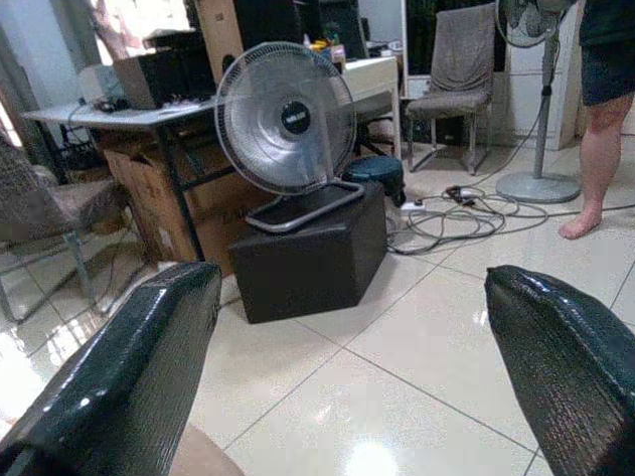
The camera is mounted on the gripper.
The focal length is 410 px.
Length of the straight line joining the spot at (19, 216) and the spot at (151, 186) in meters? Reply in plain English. approx 0.41 meters
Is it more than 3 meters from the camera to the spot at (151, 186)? no
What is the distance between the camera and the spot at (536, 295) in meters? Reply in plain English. Looks like 0.08 meters.
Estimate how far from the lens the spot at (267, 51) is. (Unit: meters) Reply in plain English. It's about 1.15 meters away.
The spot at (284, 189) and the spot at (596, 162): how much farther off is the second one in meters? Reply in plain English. Something like 0.21 meters.
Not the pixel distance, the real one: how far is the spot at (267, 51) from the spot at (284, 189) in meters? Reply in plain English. My estimate is 0.39 meters.
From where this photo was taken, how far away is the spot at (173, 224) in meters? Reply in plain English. About 1.43 meters.
